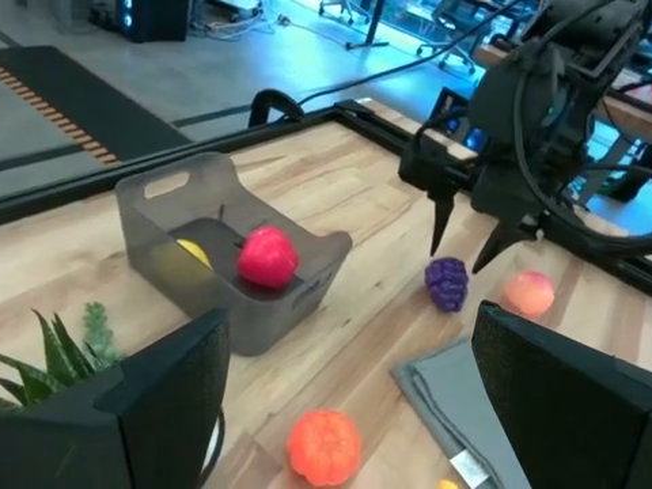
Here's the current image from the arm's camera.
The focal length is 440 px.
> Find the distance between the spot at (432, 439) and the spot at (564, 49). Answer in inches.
13.6
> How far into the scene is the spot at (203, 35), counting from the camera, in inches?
157.2
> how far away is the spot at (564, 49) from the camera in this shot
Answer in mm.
374
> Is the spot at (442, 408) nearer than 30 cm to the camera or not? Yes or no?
No
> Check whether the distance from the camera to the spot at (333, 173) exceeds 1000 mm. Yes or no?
No
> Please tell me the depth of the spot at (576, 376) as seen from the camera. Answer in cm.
7.0
